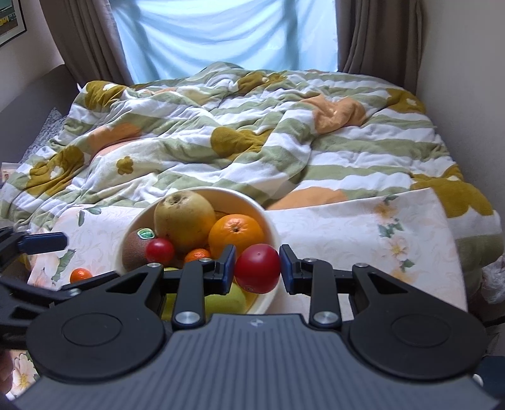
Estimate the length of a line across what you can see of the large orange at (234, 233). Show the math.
Actual size: about 5.5 cm
Endpoints: (209, 246), (257, 222)
Apparent size = sqrt((257 - 209)^2 + (246 - 222)^2) = 54 px
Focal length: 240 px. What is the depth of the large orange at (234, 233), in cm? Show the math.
Depth = focal length * actual size / apparent size = 240 * 5.5 / 54 = 24.4 cm
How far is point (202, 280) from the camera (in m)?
0.081
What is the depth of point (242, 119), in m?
0.791
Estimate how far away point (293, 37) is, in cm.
111.2
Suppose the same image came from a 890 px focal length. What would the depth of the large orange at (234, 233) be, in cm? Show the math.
Depth = focal length * actual size / apparent size = 890 * 5.5 / 54 = 90.6 cm
